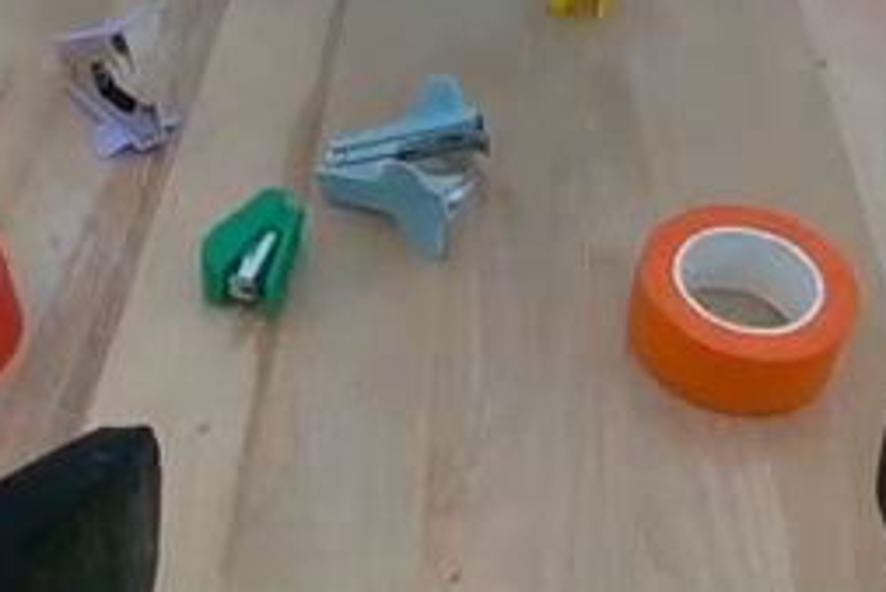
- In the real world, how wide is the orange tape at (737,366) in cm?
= 6.2
